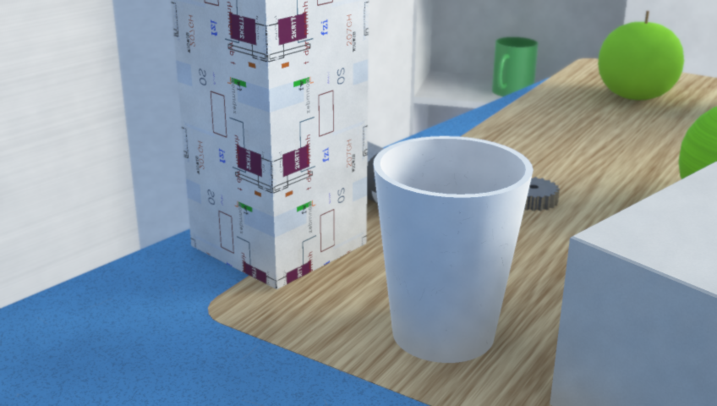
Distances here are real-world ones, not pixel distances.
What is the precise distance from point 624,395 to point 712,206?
8.7 cm

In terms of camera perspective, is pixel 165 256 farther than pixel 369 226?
No

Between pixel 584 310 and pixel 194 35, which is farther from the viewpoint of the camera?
pixel 194 35

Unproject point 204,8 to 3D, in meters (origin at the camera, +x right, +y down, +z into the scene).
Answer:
(-0.074, -0.093, 0.425)

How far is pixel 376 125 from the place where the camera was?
186.0 centimetres

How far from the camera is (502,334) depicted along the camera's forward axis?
42.1 centimetres

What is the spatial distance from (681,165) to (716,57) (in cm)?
133.2

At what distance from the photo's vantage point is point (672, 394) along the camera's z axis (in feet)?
1.063

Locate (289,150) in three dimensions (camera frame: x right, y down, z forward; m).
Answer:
(-0.034, -0.026, 0.433)

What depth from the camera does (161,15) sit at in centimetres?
480.0

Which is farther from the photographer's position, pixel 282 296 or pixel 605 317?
pixel 282 296

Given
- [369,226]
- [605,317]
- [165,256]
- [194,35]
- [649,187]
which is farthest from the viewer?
[649,187]

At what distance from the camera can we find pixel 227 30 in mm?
418

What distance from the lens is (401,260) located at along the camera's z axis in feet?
1.254

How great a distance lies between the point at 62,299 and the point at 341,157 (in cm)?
15.9

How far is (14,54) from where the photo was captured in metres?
1.512

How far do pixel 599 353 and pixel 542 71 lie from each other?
5.830 ft

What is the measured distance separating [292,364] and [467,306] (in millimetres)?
83

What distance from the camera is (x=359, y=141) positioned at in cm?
47.2

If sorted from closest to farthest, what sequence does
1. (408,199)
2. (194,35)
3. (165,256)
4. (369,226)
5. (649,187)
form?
1. (408,199)
2. (194,35)
3. (165,256)
4. (369,226)
5. (649,187)

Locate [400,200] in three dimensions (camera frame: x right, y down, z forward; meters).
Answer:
(0.017, -0.001, 0.366)

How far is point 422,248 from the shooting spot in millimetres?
371

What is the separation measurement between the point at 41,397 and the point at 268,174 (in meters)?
0.144
